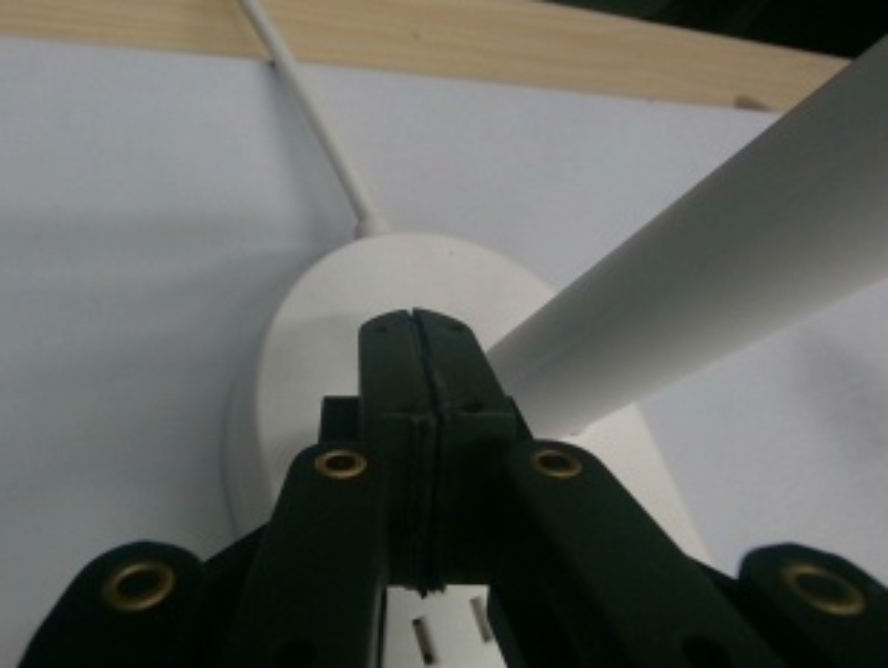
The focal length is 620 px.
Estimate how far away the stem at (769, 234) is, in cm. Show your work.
Physical size ≈ 2.1 cm
Edge pixels: (719, 170), (824, 305)
Size in pixels = √((824 − 719)² + (305 − 170)²) = 171 px
Depth = focal length × physical size ÷ size in pixels = 620 × 2.1 ÷ 171 = 7.6 cm
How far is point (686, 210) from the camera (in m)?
0.080
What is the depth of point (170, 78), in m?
0.188
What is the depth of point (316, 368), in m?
0.126
